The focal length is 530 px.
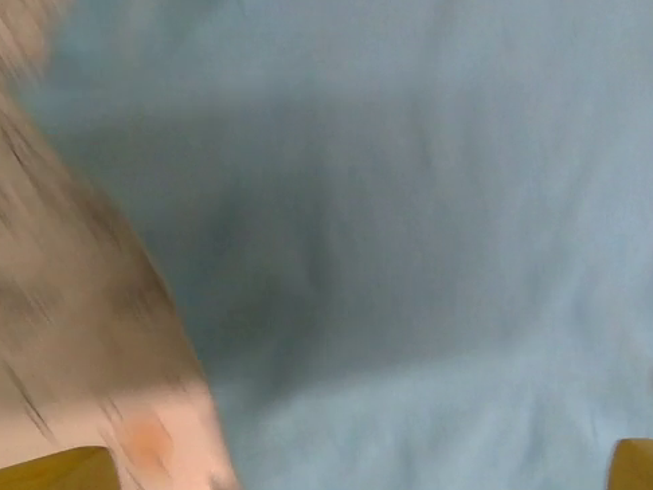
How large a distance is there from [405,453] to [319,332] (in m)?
0.048

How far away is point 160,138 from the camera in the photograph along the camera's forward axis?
160 mm

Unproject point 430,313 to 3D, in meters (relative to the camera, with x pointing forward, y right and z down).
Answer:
(0.169, 0.034, 0.022)

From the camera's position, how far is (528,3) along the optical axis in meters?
0.185

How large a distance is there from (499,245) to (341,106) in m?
0.070

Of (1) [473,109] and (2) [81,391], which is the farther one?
(1) [473,109]

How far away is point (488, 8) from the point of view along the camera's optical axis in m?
0.182

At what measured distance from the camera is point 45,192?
154 millimetres

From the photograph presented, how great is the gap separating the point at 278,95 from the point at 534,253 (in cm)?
10.0

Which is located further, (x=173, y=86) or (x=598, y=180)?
(x=598, y=180)

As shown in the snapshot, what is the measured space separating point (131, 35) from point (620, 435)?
209mm

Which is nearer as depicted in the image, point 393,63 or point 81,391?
point 81,391

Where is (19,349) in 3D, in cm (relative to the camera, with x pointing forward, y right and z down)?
(14.9, -8.6, 3.0)

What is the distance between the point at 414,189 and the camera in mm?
172

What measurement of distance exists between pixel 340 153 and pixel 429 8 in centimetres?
6.0

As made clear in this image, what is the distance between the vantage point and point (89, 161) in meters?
0.157

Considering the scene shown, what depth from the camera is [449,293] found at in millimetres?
171

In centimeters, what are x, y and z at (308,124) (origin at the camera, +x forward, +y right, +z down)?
(16.8, -0.6, -3.8)

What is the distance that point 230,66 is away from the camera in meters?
0.166

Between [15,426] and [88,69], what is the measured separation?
0.104 metres

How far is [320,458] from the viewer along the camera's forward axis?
159 millimetres
